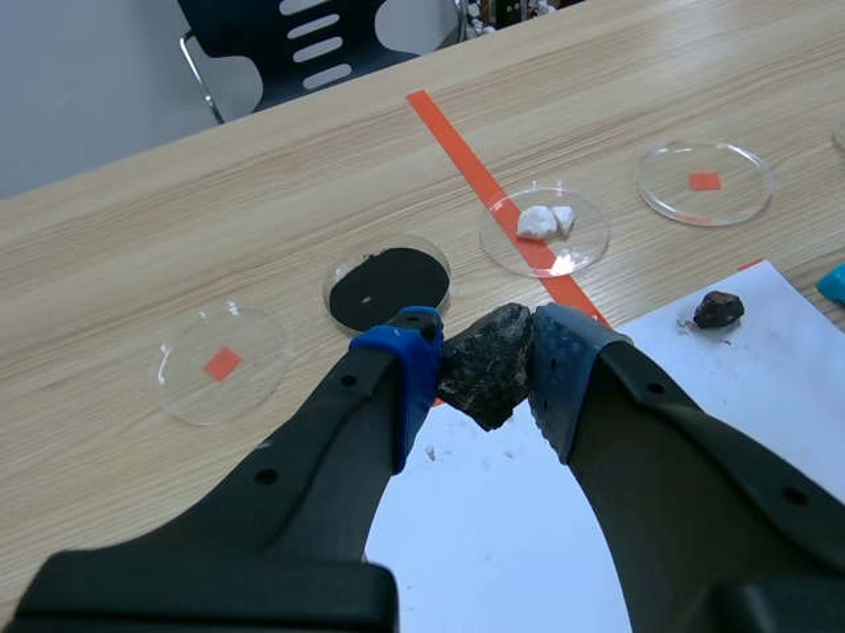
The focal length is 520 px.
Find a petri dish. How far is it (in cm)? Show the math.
Location: (703, 183)
Edge pixels: (638, 183), (774, 183)
Span in pixels = 774 − 638 = 136 px
True span ≈ 9.6 cm
Depth = focal length × true span ÷ span in pixels = 520 × 9.6 ÷ 136 = 36.7 cm
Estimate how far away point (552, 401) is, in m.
0.132
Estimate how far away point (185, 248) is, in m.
0.415
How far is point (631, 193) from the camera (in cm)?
39.0
